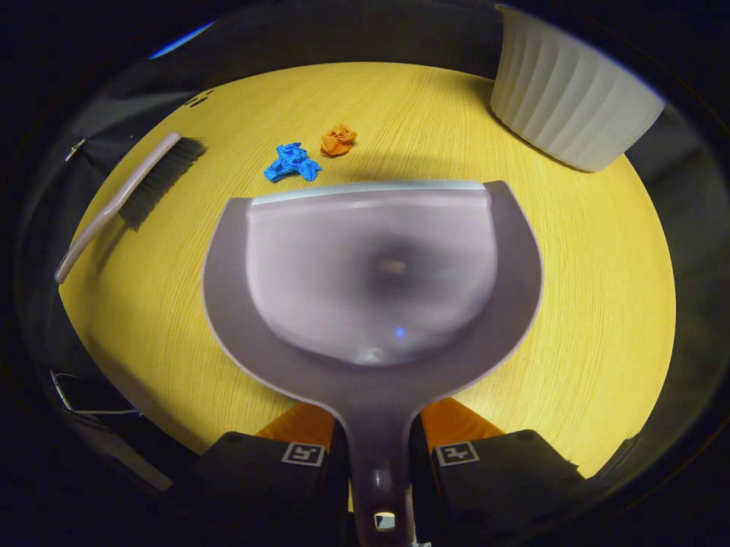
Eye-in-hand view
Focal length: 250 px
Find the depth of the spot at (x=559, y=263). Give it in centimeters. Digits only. 15.7
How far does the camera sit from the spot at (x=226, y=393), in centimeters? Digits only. 14.8
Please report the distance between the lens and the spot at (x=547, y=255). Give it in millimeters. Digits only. 160
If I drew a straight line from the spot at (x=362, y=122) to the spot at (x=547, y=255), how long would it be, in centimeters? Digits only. 23.7
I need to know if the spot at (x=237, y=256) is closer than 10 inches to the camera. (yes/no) Yes.
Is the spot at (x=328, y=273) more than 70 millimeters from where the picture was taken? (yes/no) Yes.
